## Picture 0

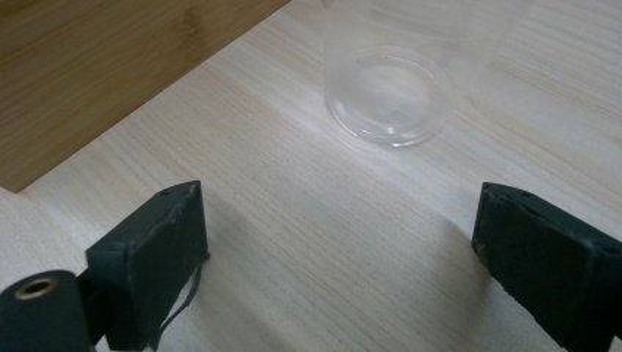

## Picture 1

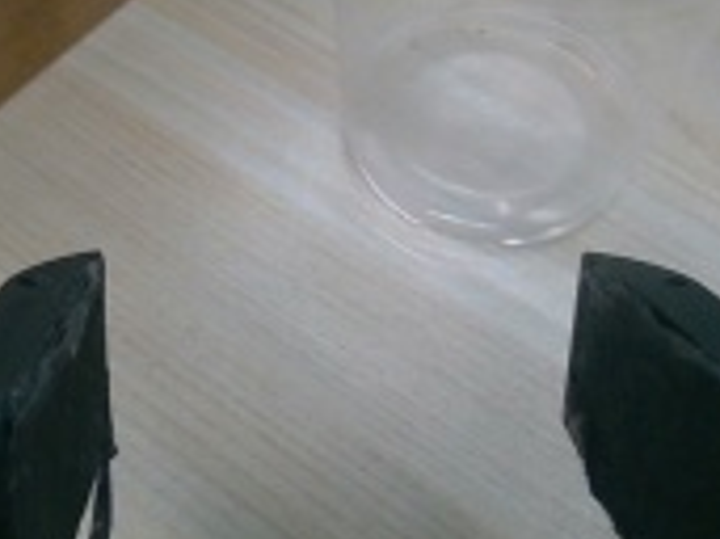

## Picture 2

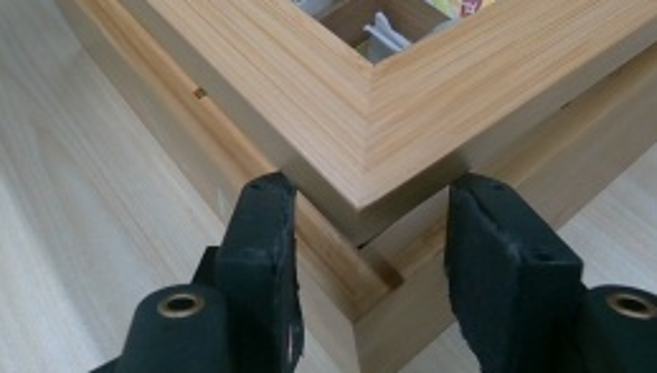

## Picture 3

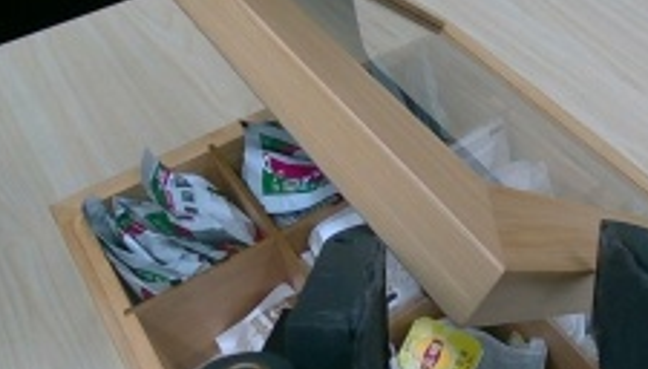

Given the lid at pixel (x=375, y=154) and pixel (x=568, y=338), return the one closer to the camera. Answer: lid at pixel (x=375, y=154)
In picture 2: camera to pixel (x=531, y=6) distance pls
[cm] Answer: 11.6
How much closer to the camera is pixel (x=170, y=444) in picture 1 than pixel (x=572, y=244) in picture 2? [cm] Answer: 7.1
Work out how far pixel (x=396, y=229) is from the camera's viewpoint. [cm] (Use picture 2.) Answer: 10.3
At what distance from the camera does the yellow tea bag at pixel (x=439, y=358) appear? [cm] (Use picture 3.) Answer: 25.4
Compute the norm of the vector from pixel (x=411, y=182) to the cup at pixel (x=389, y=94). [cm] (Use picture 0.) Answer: 3.1
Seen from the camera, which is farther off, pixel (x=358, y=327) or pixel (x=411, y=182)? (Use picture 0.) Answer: pixel (x=411, y=182)
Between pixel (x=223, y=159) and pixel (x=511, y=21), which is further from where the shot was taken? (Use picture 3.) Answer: pixel (x=511, y=21)
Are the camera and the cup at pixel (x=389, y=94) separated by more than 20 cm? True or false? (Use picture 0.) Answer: false
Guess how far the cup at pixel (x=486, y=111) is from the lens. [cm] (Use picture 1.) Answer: 12.3
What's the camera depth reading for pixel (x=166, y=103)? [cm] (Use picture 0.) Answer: 12.8
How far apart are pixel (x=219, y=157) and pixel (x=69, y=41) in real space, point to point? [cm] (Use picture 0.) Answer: 5.6
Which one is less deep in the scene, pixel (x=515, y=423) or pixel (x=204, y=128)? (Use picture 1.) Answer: pixel (x=515, y=423)
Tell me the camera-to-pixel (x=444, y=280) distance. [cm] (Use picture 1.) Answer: 14.6
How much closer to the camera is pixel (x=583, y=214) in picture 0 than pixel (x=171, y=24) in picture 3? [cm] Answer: 44.3
